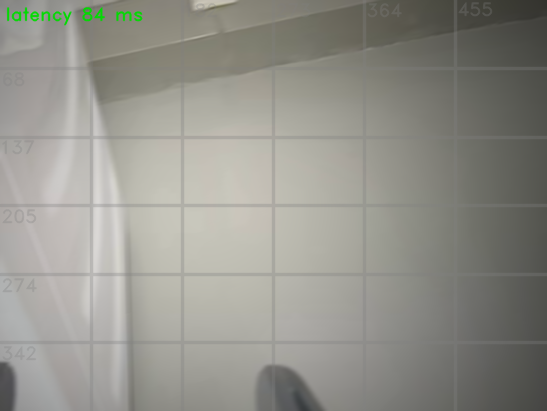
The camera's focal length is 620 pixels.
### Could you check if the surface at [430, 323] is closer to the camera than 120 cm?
yes

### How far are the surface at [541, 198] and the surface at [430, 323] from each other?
approx. 22.6 cm

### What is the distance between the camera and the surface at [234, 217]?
approx. 76.4 cm

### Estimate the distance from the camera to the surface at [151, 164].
approx. 88.2 cm

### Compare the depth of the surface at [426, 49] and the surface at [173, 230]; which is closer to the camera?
the surface at [173, 230]

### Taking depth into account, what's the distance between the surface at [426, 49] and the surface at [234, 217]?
approx. 47.2 cm

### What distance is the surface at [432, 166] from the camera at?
approx. 81.6 cm

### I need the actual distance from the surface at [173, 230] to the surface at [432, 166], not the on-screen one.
approx. 31.6 cm

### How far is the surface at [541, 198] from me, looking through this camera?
approx. 74.9 cm

